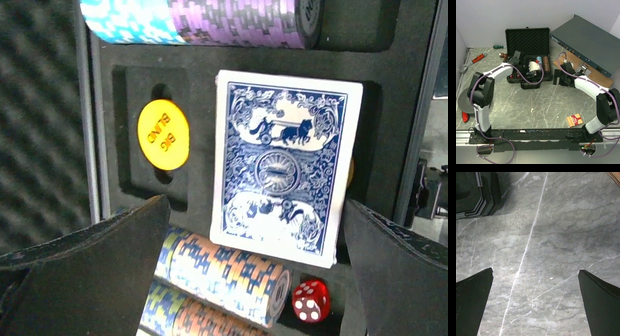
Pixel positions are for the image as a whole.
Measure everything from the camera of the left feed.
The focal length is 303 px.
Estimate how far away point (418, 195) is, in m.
0.13
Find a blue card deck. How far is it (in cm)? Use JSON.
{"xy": [283, 164], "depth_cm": 14.4}
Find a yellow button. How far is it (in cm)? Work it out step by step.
Position in the image: (163, 134)
Opposite edges: (163, 99), (163, 169)
Apparent span = 169 - 99 = 70 px
True span ≈ 4.9 cm
Depth = focal length × true span / apparent span = 303 × 4.9 / 70 = 21.2 cm
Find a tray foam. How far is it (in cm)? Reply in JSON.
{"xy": [384, 69], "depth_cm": 12.7}
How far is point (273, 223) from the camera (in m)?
0.15
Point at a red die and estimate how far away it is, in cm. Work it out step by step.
Position in the image: (311, 299)
Opposite edges: (292, 307), (329, 295)
Apparent span = √((329 - 292)² + (307 - 295)²) = 39 px
True span ≈ 2.3 cm
Depth = focal length × true span / apparent span = 303 × 2.3 / 39 = 17.9 cm
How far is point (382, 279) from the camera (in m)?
0.10
